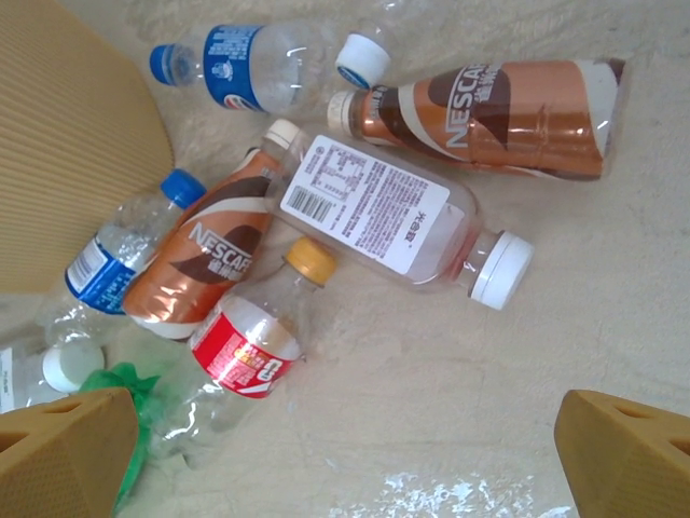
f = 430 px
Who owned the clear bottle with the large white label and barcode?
The photo can't tell us who owned that bottle.
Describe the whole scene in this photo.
Several plastic drink bottles with various labels and caps lie scattered on a pale, beige surface. A ridged tan object fills the upper left, and something green and crumpled is at the lower left. Two yellowish gripper fingers show at the bottom corners.
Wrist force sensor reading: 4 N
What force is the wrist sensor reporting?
The wrist force sensor is reporting 4 N.
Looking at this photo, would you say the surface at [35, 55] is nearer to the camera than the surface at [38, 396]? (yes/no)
yes
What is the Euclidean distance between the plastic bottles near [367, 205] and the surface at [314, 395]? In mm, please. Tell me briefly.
About 130 millimeters apart.
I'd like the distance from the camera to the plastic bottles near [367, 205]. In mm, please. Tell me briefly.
245 millimeters.
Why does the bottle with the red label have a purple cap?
Its cap isn't purple; it is yellow-orange.
